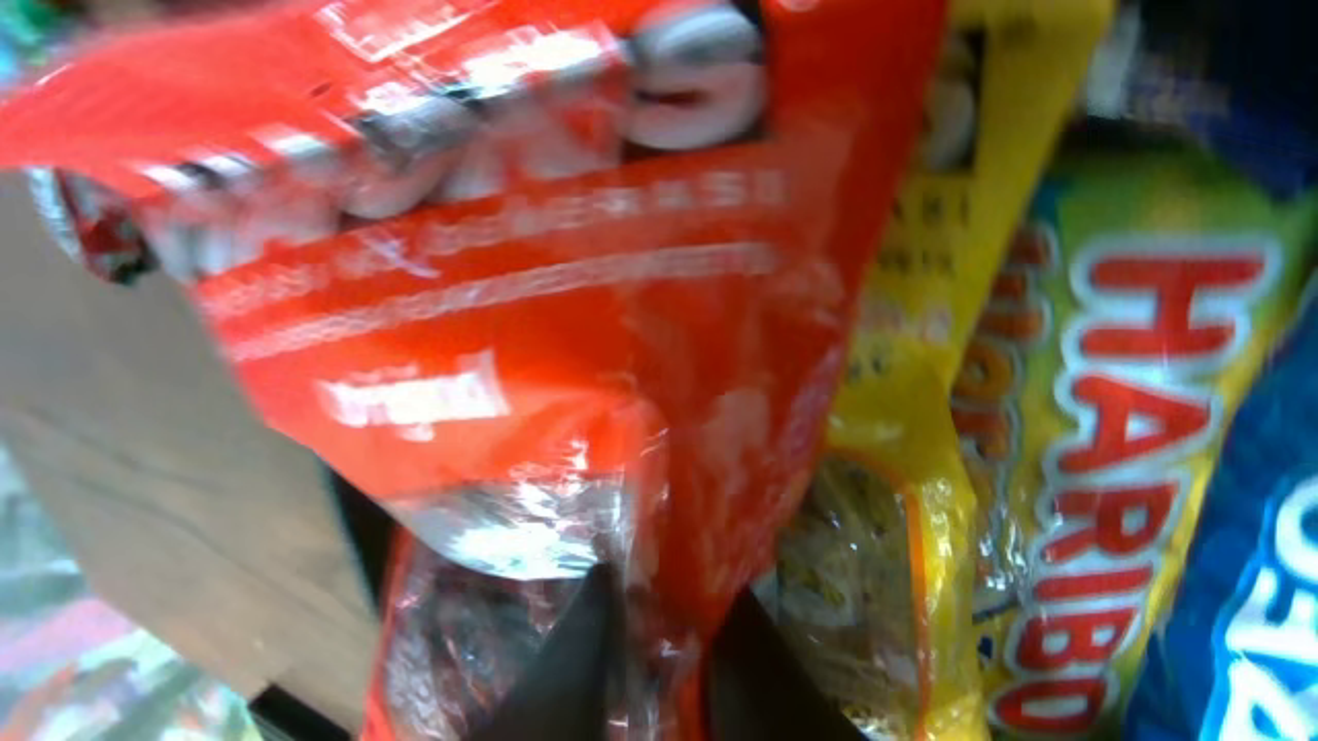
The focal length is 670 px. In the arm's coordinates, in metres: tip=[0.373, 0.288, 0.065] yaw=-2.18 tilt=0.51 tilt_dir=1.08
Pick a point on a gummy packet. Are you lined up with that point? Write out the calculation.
Gummy packet: pixel (1156, 270)
Where the gripper would land: (812, 388)
Offset right in the image ≈ 0.053 m
Offset up in the image ≈ 0.042 m
Image right, in the arm's axes = (cos(yaw), sin(yaw)) = (cos(-2.18), sin(-2.18)) = (-0.572, -0.820)
Image up, in the arm's axes = (-sin(yaw), cos(yaw)) = (0.820, -0.572)
Move = offset right × image right + offset up × image up = 0.053 × (-0.572, -0.820) + 0.042 × (0.820, -0.572) = (0.004, -0.067) m
New position = tip + move = (0.373, 0.288) + (0.004, -0.067) = (0.377, 0.221) m
Length of the move = √(0.004² + (-0.067)²) = 0.067 m
Lined up (within 0.02 m)? 0.067 ≥ 0.02, so no
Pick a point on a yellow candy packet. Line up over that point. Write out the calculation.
Yellow candy packet: pixel (876, 554)
Where the gripper would land: (812, 388)
Offset right in the image ≈ 0.026 m
Offset up in the image ≈ 0.000 m
Image right, in the arm's axes = (cos(yaw), sin(yaw)) = (cos(-2.18), sin(-2.18)) = (-0.572, -0.820)
Image up, in the arm's axes = (-sin(yaw), cos(yaw)) = (0.820, -0.572)
Move = offset right × image right + offset up × image up = 0.026 × (-0.572, -0.820) + 0.000 × (0.820, -0.572) = (-0.015, -0.021) m
New position = tip + move = (0.373, 0.288) + (-0.015, -0.021) = (0.358, 0.267) m
Length of the move = √((-0.015)² + (-0.021)²) = 0.026 m
Lined up before the move (within 0.02 m)? 0.026 ≥ 0.02, so no
